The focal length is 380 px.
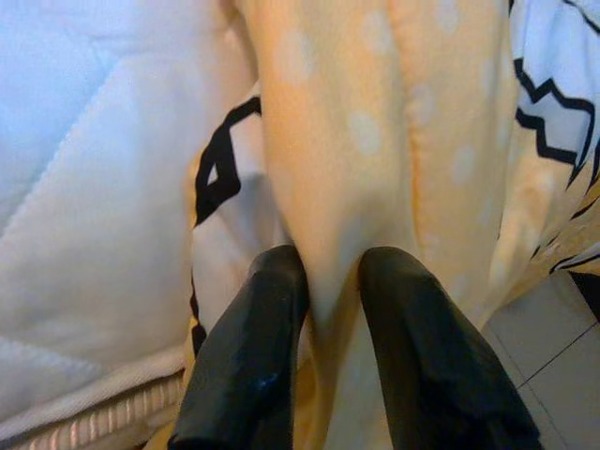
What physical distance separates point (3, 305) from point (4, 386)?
29mm

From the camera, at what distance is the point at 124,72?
122mm

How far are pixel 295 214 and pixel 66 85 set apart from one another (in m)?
0.09

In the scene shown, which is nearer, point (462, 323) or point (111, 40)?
point (462, 323)

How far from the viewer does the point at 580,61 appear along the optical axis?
7.99 inches

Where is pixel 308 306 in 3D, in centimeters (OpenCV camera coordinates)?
(0.1, 1.8, 8.9)

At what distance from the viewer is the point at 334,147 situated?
83 mm

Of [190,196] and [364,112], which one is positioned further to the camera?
[190,196]

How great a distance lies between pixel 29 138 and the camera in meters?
0.11

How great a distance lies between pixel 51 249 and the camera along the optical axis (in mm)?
113

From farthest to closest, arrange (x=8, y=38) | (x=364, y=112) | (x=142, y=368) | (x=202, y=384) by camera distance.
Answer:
1. (x=142, y=368)
2. (x=8, y=38)
3. (x=364, y=112)
4. (x=202, y=384)

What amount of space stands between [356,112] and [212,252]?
6.3 centimetres

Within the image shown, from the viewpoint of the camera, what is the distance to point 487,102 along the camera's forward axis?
0.384 ft

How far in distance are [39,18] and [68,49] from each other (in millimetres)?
12

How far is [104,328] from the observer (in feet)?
0.41

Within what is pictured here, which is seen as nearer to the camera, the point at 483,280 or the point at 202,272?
the point at 202,272

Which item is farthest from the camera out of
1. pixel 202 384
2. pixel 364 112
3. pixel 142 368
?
pixel 142 368

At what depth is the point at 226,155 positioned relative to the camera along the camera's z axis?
0.11 m

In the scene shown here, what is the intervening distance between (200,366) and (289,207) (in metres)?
0.04

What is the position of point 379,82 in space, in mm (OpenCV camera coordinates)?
(18, -35, 91)

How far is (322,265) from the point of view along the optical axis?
8.6 cm

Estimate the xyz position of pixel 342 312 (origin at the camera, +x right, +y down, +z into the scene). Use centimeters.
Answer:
(0.9, 2.1, 9.5)

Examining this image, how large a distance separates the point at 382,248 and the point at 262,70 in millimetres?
50
